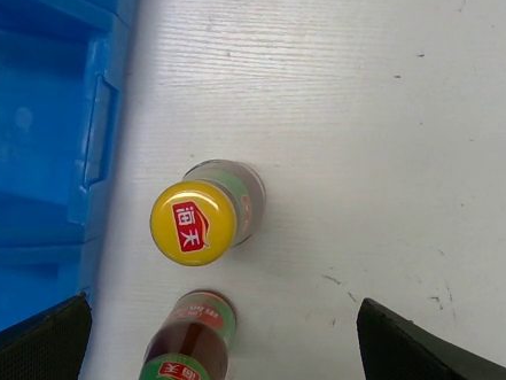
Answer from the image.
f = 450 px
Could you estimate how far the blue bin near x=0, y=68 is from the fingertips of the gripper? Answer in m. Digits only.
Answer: 0.315
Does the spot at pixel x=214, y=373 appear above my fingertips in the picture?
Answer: no
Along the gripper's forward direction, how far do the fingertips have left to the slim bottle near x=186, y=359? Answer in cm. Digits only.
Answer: 3.1
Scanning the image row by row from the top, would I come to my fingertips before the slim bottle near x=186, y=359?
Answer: yes
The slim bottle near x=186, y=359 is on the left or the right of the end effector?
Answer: left
